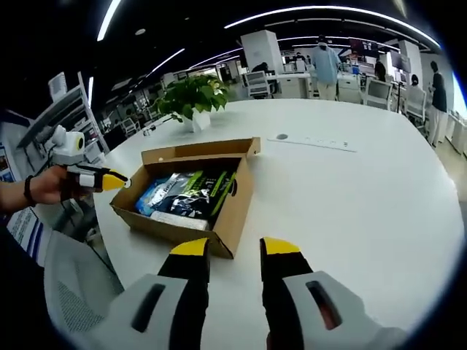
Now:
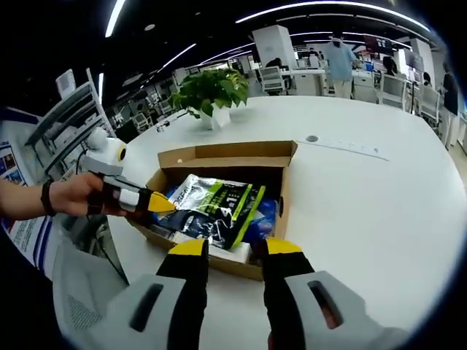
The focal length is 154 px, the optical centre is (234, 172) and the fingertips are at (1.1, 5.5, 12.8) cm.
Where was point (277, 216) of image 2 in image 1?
[231, 195]
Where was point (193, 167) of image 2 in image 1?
[169, 161]
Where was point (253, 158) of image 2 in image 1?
[223, 154]
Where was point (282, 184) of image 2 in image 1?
[237, 170]
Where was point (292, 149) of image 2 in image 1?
[251, 143]
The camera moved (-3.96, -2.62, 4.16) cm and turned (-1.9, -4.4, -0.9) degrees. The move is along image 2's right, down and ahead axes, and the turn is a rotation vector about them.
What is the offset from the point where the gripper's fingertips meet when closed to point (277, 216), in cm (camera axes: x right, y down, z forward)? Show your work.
In image 1: (231, 195)
Lens distortion: too large to triangulate
Depth ~ 17.3 cm
Right of the camera ~ 5.2 cm
Down from the camera ~ 5.2 cm
From the fingertips = (right, down, depth) - fingertips = (5.2, 5.2, 17.3) - (1.1, 5.5, 12.8) = (4.1, -0.3, 4.5) cm
Is that point where the fingertips would close? no
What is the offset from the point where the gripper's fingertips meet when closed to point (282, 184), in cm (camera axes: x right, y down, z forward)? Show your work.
In image 1: (237, 170)
Lens distortion: too large to triangulate
Depth ~ 19.6 cm
Right of the camera ~ 6.4 cm
Down from the camera ~ 1.7 cm
From the fingertips = (right, down, depth) - fingertips = (6.4, 1.7, 19.6) - (1.1, 5.5, 12.8) = (5.3, -3.8, 6.8) cm
Is that point where the fingertips would close? no
